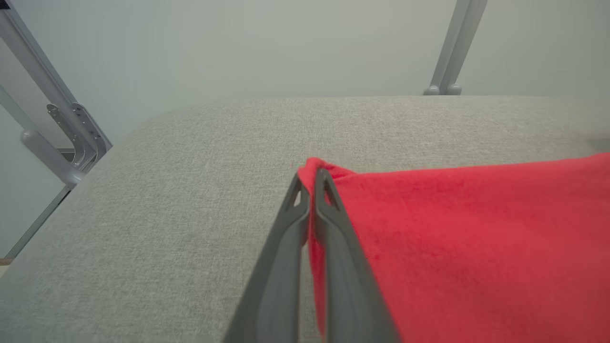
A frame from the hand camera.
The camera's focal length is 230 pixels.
Operator: Is pixel (x=400, y=23) nearer than 0.3 m to the camera or not? (yes/no)
Robot: no
Operator: Which is at a greater distance from the camera, pixel (x=379, y=36) or pixel (x=273, y=179)?
Robot: pixel (x=379, y=36)
Operator: Where along the depth axis is pixel (x=104, y=242), counting from the camera?
Robot: 0.175 m
Operator: Work out how far pixel (x=374, y=156) is from the camera's viewpoint.
Robot: 0.222 m
Operator: Depth-wise, which is further back, pixel (x=110, y=191) or pixel (x=141, y=260)?
Robot: pixel (x=110, y=191)
